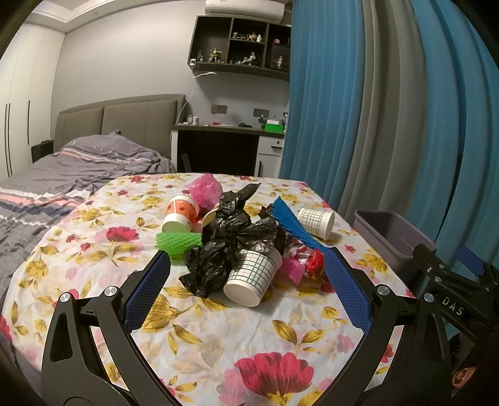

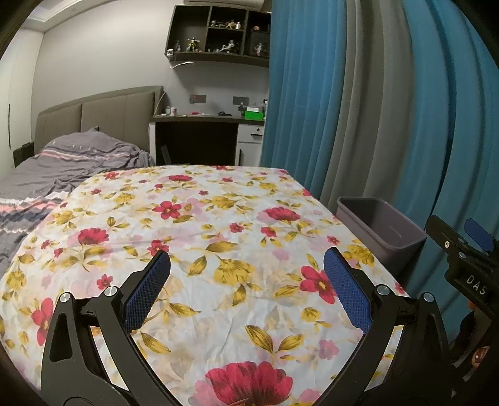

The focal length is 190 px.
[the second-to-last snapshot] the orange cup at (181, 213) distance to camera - 34.7 centimeters
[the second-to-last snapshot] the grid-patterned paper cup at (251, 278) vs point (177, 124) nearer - the grid-patterned paper cup at (251, 278)
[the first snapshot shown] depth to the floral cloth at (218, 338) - 18.3 centimeters
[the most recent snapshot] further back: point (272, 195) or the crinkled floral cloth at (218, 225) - point (272, 195)
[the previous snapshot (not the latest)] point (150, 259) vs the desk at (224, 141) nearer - point (150, 259)
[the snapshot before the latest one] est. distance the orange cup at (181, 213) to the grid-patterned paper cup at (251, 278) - 19.4 centimeters
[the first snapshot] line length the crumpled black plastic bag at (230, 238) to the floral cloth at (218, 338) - 13.6 centimeters
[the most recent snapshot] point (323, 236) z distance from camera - 38.5 centimeters
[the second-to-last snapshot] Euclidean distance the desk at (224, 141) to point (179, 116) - 55.7 centimeters
